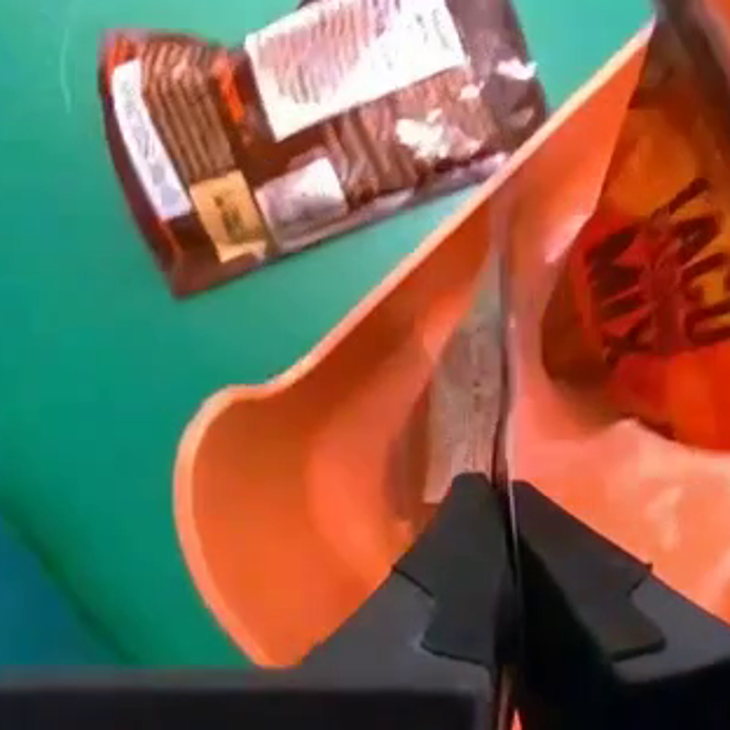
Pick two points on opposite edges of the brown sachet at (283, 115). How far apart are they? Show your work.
Physical size: about 12.1 cm
Edge pixels: (120, 174), (517, 33)
Size in pixels = sqrt((517 - 120)^2 + (174 - 33)^2) = 421 px
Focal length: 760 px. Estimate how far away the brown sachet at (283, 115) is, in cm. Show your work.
Depth = focal length * physical size / size in pixels = 760 * 12.1 / 421 = 21.8 cm
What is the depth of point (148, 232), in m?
0.216
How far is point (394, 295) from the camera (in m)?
0.184
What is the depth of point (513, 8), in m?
0.223
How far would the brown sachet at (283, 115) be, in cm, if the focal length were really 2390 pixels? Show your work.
Depth = focal length * physical size / size in pixels = 2390 * 12.1 / 421 = 68.7 cm
